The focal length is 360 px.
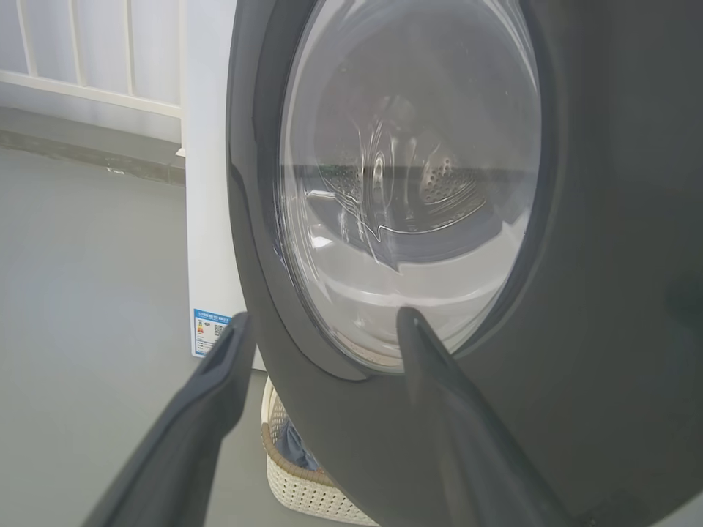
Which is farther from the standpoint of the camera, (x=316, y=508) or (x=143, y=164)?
(x=143, y=164)

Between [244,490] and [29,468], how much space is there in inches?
10.70

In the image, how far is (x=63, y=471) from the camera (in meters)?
0.436

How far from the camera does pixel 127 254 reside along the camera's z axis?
82.7 cm

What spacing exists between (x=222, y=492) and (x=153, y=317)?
0.367 meters

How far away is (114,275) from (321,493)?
635 mm

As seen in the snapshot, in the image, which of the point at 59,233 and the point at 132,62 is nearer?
the point at 59,233

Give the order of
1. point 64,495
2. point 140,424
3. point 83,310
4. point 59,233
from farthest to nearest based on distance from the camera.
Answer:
1. point 59,233
2. point 83,310
3. point 140,424
4. point 64,495

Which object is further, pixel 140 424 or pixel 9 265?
pixel 9 265

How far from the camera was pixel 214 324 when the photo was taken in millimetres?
572

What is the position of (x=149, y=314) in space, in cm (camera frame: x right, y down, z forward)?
(-39.7, 10.1, 69.1)

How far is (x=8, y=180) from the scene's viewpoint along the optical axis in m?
0.965

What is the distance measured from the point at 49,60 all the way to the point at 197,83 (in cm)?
107.1

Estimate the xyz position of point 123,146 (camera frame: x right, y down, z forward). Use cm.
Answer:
(-73.7, -37.6, 111.4)

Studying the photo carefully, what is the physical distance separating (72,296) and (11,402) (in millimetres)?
243

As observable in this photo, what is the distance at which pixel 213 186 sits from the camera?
0.454 meters

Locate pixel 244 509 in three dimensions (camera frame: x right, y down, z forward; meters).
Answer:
(-0.138, 0.315, 0.458)

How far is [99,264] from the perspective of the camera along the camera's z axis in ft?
2.534

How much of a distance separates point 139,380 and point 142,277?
28.7cm

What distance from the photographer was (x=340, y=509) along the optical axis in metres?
0.428

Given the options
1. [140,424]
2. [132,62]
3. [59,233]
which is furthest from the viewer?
[132,62]

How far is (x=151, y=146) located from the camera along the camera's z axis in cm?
115.6

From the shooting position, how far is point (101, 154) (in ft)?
3.539
